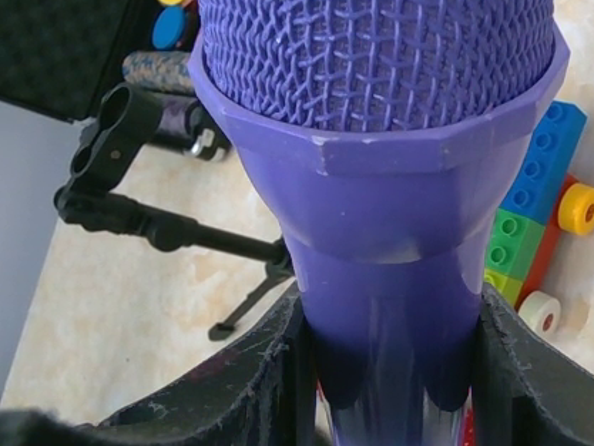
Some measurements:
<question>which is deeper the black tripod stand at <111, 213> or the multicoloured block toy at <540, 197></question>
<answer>black tripod stand</answer>
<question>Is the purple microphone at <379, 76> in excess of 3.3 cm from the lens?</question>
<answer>Yes.</answer>
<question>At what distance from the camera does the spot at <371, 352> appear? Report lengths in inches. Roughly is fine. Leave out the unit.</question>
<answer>4</answer>
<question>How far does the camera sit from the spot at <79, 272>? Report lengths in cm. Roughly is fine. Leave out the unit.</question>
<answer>75</answer>
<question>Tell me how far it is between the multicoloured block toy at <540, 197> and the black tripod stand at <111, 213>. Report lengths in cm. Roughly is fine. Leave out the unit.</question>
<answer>23</answer>
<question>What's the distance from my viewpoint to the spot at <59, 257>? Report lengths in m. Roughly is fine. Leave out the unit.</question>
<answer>0.80</answer>
